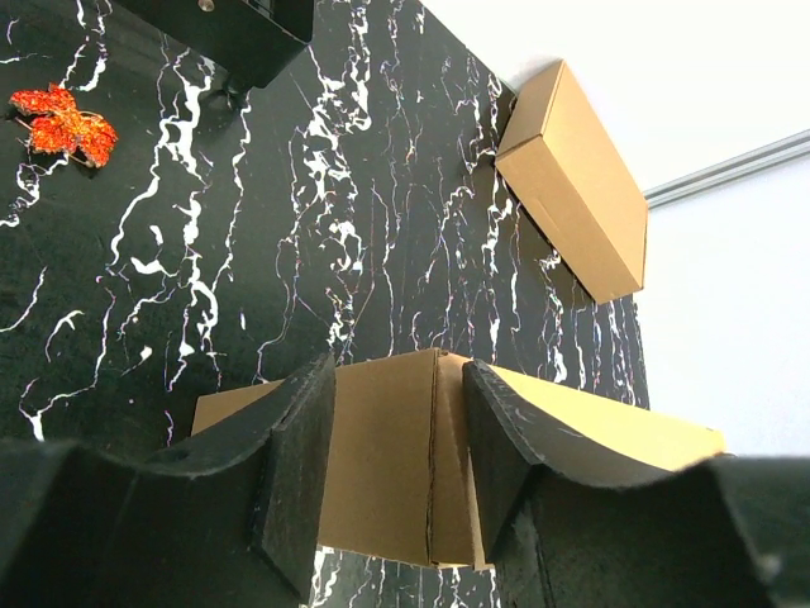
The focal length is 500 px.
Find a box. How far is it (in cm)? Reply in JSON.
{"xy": [558, 158], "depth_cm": 54.2}
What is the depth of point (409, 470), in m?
0.15
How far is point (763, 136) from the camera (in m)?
0.75
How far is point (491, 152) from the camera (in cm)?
56.7
